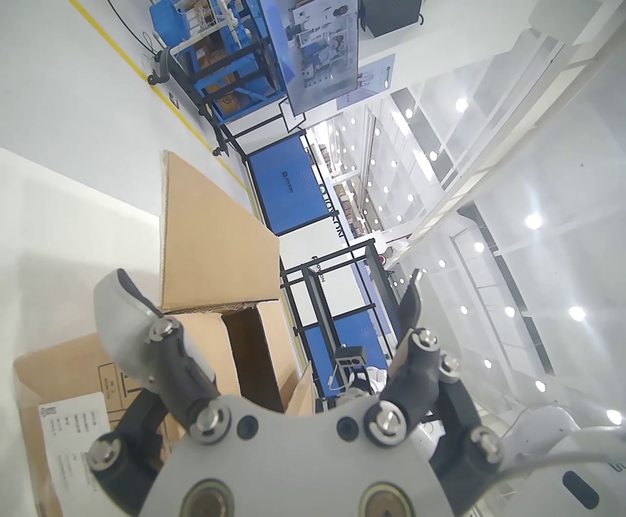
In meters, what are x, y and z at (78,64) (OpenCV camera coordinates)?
(-1.184, -1.060, 1.106)

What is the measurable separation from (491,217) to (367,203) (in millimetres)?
2595

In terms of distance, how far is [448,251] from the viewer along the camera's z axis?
5397 mm

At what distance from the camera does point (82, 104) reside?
107.7 centimetres

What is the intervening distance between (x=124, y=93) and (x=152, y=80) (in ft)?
1.47

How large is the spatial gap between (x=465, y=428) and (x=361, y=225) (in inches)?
235.03

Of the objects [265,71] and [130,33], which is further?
[265,71]

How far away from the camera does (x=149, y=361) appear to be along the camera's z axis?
7.7 cm

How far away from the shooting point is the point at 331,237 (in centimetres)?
322.3

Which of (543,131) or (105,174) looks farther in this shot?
(543,131)

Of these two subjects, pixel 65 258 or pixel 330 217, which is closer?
pixel 65 258

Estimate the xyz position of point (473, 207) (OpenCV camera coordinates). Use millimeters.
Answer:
(3541, -1126, 4619)

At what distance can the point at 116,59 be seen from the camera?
1.44 m

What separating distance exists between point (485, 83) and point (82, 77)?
5.15 m

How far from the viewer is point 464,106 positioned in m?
3.88

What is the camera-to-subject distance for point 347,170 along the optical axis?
5664 mm

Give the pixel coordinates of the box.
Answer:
[215,245]

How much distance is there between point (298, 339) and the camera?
319.5 cm
